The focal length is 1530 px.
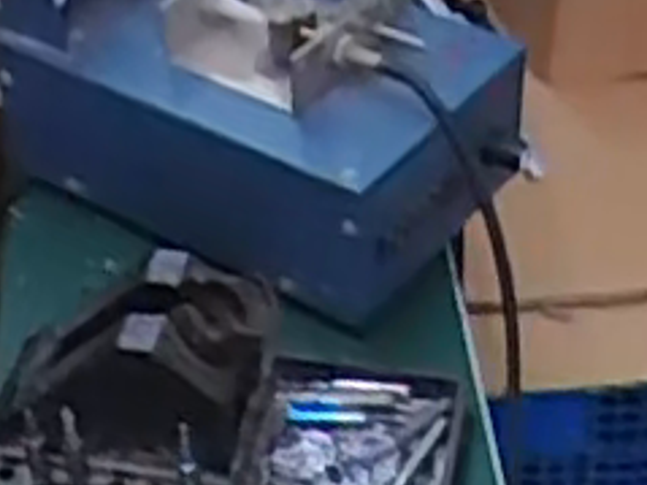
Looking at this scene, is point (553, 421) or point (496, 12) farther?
point (496, 12)

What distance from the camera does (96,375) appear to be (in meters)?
0.46

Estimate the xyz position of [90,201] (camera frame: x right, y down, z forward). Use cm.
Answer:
(-9.4, -1.6, 61.4)

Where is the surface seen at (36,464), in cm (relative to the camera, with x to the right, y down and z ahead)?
(-9.4, 7.2, 49.2)

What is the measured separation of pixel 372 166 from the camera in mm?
523

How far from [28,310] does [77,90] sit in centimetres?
8.5

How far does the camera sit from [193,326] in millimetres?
463

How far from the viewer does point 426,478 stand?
0.50 meters

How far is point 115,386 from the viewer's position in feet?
1.52

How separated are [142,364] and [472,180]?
161mm

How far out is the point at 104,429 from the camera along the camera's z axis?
48.6cm

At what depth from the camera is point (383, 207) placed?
1.741ft

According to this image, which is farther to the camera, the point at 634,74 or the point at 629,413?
the point at 634,74

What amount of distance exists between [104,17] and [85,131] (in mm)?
45

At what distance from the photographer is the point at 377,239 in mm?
530

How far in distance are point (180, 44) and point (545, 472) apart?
0.47 metres

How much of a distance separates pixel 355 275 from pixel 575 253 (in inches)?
12.57

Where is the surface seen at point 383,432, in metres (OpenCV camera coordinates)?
(0.020, 0.063, 0.511)

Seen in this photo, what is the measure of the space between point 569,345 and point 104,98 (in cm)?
34.0

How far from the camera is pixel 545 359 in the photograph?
806mm

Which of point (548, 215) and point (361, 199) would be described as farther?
point (548, 215)

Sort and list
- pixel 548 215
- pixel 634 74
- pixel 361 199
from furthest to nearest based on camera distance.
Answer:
1. pixel 634 74
2. pixel 548 215
3. pixel 361 199

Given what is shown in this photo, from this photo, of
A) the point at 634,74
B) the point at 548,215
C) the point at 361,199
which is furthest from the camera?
the point at 634,74
